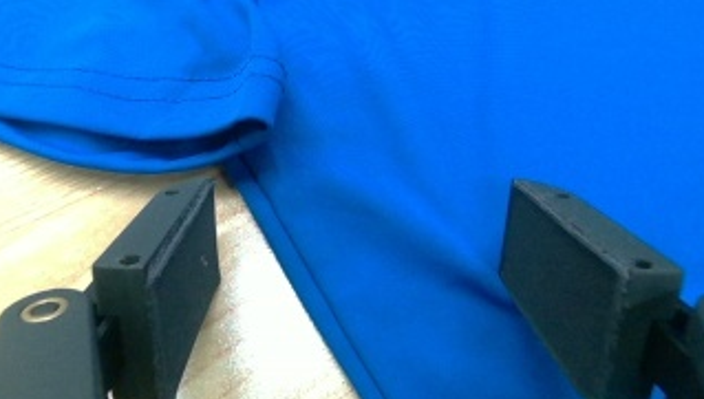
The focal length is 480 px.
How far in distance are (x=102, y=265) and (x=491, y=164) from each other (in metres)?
0.081

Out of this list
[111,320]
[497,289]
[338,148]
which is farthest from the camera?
[338,148]

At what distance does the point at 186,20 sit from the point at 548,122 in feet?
0.311

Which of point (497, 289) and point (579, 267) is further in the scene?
point (497, 289)

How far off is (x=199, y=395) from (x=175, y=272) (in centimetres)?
3.6

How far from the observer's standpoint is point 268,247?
110 mm

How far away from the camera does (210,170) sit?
10.7cm

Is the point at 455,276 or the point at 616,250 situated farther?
the point at 455,276

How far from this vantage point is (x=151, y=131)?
10.6 centimetres

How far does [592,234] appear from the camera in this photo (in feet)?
0.238

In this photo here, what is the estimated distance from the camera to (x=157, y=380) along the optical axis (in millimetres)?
66

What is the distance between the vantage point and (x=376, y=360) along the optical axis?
99 mm

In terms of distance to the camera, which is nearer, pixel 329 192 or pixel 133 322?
pixel 133 322

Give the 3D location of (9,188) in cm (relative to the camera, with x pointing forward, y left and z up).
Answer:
(11.2, 8.4, 0.3)

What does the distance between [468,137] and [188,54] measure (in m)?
0.071

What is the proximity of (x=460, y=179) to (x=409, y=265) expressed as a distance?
23 mm

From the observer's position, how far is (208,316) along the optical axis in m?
0.102

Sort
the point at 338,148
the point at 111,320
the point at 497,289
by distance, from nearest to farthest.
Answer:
the point at 111,320 < the point at 497,289 < the point at 338,148

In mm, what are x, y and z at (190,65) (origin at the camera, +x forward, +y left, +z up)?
(114, 39, 33)

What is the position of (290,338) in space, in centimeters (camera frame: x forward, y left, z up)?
(10.1, 1.3, -2.9)

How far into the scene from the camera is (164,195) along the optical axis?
85mm

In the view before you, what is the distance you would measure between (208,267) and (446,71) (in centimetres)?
7.8

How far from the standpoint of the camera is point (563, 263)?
7.6 centimetres
